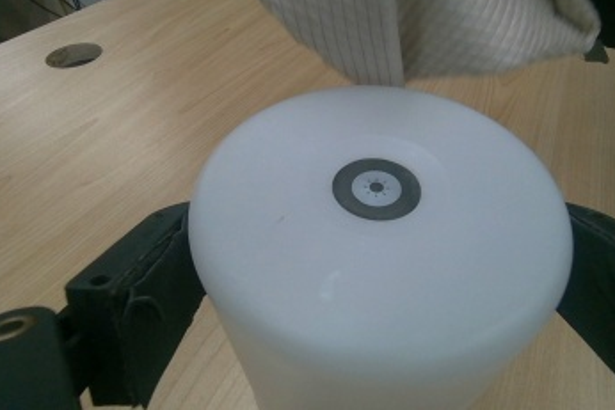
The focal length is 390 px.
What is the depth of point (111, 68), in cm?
34.4
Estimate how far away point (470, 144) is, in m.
0.08
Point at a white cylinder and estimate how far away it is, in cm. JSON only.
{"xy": [383, 235], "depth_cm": 6.2}
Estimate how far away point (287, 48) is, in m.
0.37
